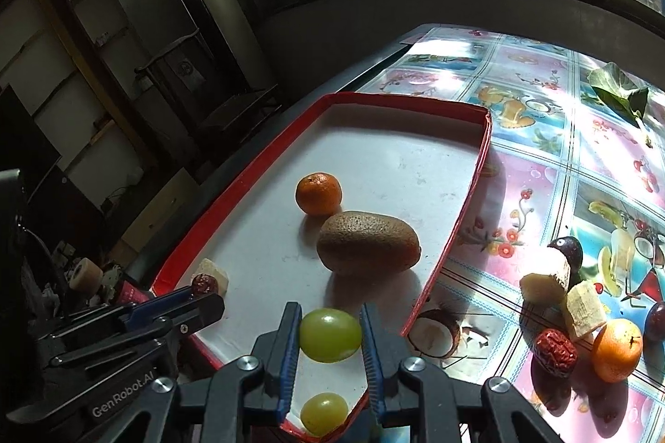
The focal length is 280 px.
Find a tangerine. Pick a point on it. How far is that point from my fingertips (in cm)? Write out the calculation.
Where the fingertips would meet: pixel (330, 318), depth ~ 12.9 cm
Tangerine: pixel (318, 194), depth ~ 20.9 cm
Ahead = object depth - fingertip depth = 20.9 - 12.9 = 8.0 cm
Right of the fingertips ~ -0.8 cm
Down from the fingertips ~ -7.1 cm
Straight-line distance = sqrt(ahead**2 + right**2 + down**2) = sqrt(8.0**2 + (-0.8)**2 + (-7.1)**2) = 10.7 cm
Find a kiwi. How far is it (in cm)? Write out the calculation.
Location: (367, 242)
Edges: (317, 239), (420, 256)
Apparent size = sqrt((420 - 317)**2 + (256 - 239)**2) = 104 px
Actual size ~ 6.1 cm
Distance from the camera = focal length * actual size / apparent size = 280 * 6.1 / 104 = 16.4 cm
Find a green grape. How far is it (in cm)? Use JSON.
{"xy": [330, 335], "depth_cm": 10.2}
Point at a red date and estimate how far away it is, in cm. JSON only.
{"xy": [557, 352], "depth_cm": 10.1}
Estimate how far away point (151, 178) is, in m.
1.533
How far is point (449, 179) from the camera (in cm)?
21.0
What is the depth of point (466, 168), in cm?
21.1
